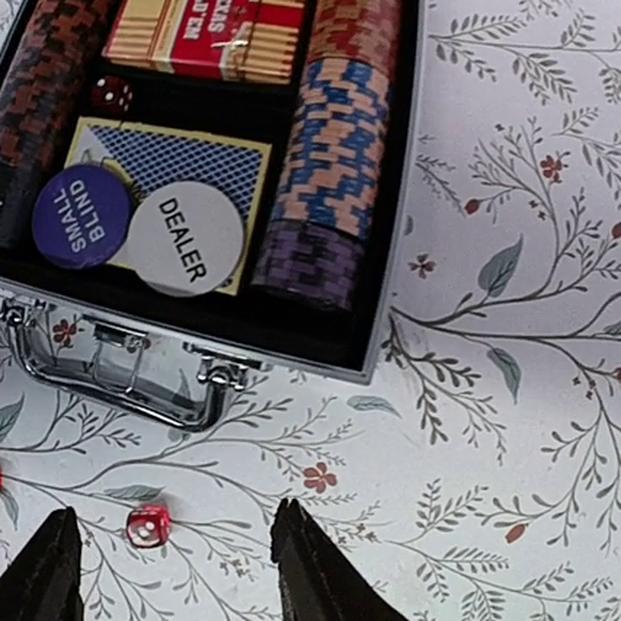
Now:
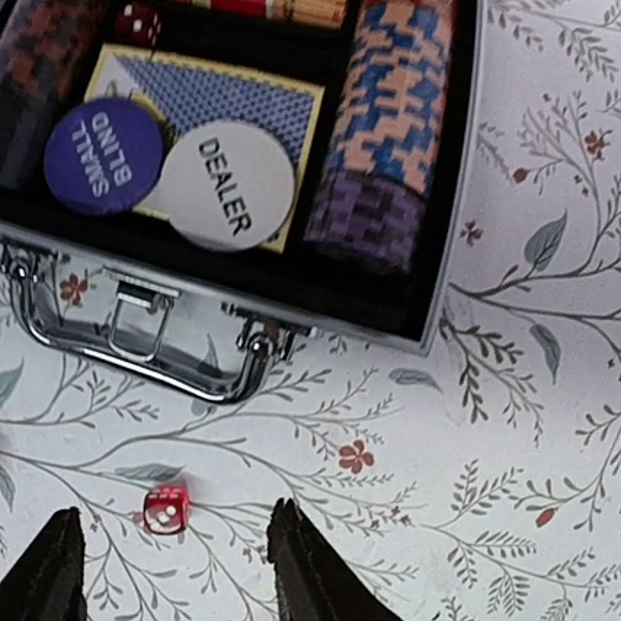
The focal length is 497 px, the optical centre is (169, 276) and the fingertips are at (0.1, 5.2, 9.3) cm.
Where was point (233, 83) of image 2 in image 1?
[190, 146]
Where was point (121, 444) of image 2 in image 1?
[108, 468]
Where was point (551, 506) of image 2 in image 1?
[521, 522]
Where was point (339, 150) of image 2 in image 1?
[280, 202]
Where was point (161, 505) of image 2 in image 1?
[143, 521]
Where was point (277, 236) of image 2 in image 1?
[229, 281]
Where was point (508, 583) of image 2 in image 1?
[481, 598]
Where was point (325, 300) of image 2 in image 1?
[270, 337]
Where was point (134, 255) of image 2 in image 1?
[106, 303]
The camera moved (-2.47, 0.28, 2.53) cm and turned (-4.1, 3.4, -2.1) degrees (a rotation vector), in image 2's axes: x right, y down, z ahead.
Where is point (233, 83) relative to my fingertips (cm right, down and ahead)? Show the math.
Same point in image 1: (190, 146)
Lens distortion: small
Corrected for the turn = (190, 146) rotated by (4.1, -3.4, 2.1) degrees = (166, 108)
Disparity in x = 166 - 233 = -67 px
Pixels from centre = 166 - 169 = -3 px
Depth = (focal length * move right - pixels from centre * move ahead) / disparity = (497 * (-2.47) - (-3) * 2.53) / (-67) = (-1227.59 - (-7.59)) / (-67) = -1220 / (-67) = 18.2 cm
Right of the camera: about 2.5 cm
Down from the camera: about -7.5 cm
Offset = (right, down, depth) - fingertips = (2.5, -7.5, 18.2) - (0.1, 5.2, 9.3) = (2.4, -12.7, 8.9) cm
Between the fingers? no
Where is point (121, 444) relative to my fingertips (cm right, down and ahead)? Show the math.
Same point in image 1: (108, 468)
Lens distortion: small
Corrected for the turn = (108, 468) rotated by (4.1, -3.4, 2.1) degrees = (73, 427)
Disparity in x = 73 - 121 = -48 px
Pixels from centre = 73 - 169 = -96 px
Depth = (focal length * move right - pixels from centre * move ahead) / disparity = (497 * (-2.47) - (-96) * 2.53) / (-48) = (-1227.59 - (-242.88)) / (-48) = -984.71 / (-48) = 20.5 cm
Right of the camera: about -2.1 cm
Down from the camera: about 7.3 cm
Offset = (right, down, depth) - fingertips = (-2.1, 7.3, 20.5) - (0.1, 5.2, 9.3) = (-2.2, 2.1, 11.2) cm
Between the fingers? no
